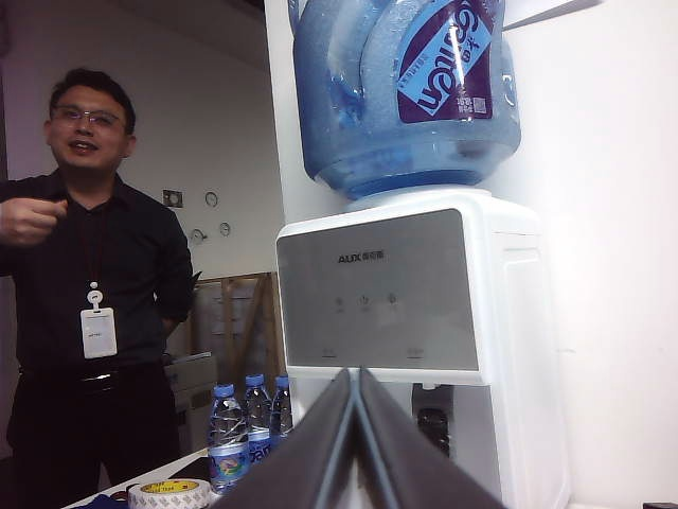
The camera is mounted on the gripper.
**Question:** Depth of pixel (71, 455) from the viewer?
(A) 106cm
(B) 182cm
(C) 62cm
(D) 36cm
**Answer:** A

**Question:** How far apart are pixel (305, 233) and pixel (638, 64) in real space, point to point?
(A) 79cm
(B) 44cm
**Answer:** B

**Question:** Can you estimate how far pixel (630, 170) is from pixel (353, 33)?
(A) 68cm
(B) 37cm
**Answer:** B

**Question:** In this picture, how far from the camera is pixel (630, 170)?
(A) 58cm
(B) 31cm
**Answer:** A

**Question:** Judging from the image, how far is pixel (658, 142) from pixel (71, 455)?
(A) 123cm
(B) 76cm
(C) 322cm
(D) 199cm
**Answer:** A

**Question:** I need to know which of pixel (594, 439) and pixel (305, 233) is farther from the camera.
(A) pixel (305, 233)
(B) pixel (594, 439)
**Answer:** B

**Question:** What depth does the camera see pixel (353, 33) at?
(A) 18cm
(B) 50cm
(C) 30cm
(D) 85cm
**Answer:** B

